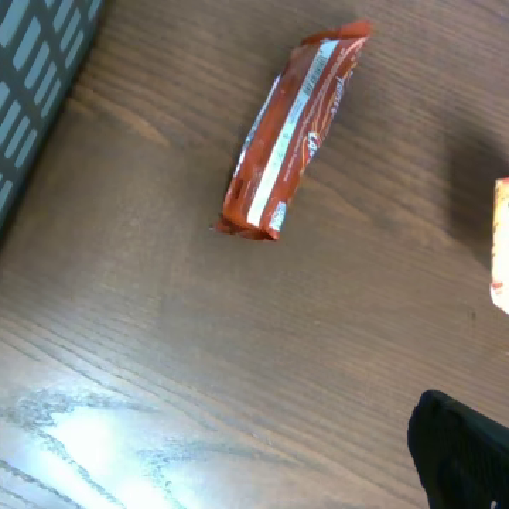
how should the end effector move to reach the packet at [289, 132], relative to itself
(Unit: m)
right: 0.069, up: 0.010, forward: 0.245

